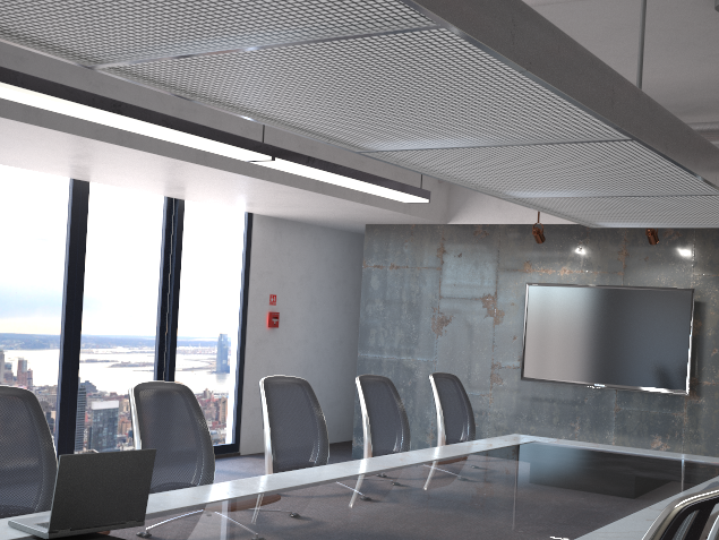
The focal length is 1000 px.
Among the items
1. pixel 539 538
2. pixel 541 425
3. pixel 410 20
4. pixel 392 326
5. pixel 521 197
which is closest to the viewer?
pixel 410 20

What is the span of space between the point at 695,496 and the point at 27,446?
2.72m

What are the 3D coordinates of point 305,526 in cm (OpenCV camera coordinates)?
(-20, 94, 362)

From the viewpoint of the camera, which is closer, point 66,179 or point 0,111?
point 0,111

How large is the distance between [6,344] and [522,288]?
4794 millimetres

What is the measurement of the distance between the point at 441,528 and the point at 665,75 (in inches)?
177

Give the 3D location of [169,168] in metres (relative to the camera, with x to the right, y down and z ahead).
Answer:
(-1.40, -0.75, 7.47)

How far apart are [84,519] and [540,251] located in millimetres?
7107

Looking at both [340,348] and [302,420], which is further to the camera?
[340,348]

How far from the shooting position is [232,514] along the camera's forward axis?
149 inches

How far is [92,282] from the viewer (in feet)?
29.3

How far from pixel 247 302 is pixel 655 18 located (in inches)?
231

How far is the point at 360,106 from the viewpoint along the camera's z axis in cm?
382

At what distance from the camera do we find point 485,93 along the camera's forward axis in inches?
137

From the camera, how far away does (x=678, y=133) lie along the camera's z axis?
4.47m

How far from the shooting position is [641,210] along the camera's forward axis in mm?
6412

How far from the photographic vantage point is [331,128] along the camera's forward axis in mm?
4293

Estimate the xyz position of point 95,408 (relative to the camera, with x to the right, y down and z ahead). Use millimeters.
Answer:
(-2360, 1238, 8997)

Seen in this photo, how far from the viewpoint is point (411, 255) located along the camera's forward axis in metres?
10.6

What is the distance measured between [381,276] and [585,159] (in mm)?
6193

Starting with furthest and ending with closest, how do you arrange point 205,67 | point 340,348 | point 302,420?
point 340,348, point 302,420, point 205,67

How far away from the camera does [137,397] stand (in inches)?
179
